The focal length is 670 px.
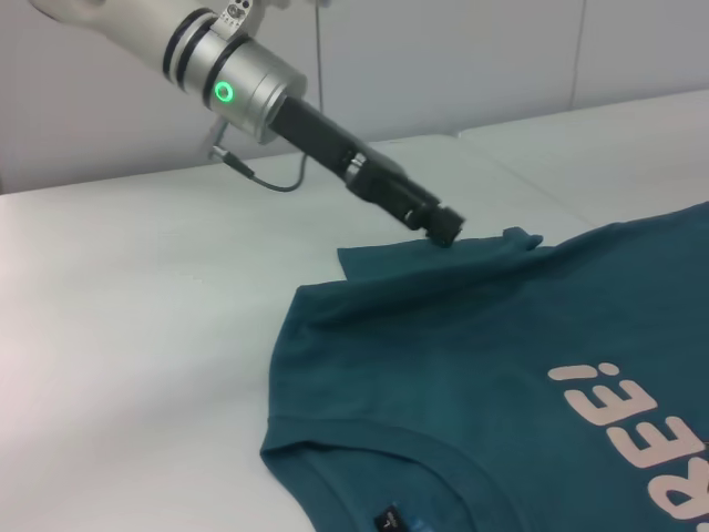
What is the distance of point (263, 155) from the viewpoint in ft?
2.91

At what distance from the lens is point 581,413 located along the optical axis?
1.463 ft

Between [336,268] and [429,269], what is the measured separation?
0.286 ft

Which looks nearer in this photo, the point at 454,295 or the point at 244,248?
the point at 454,295

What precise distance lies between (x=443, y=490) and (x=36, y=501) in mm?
235

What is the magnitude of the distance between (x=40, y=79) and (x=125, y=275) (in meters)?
0.30

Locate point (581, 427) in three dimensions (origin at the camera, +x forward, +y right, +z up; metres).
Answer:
(0.435, 0.141, -0.101)

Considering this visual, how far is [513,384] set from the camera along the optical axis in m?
0.47

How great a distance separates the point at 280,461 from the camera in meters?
0.41

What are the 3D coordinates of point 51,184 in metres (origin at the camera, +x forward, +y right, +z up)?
(0.821, -0.375, 0.103)

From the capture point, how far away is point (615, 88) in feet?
3.45

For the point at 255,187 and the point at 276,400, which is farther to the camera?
the point at 255,187

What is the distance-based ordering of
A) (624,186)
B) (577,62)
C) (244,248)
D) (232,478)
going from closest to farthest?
(232,478), (244,248), (624,186), (577,62)

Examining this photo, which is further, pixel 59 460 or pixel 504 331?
pixel 504 331

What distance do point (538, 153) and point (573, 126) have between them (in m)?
0.12

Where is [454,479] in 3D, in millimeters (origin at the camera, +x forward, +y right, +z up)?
(398, 55, -124)

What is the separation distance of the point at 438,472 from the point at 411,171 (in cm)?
48.4

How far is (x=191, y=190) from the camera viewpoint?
77.9cm

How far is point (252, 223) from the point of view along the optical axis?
705 millimetres

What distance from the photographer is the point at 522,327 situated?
1.741 ft

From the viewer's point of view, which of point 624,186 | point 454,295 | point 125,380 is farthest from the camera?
point 624,186

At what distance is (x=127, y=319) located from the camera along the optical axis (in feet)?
1.81

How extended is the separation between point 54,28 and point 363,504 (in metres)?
0.64
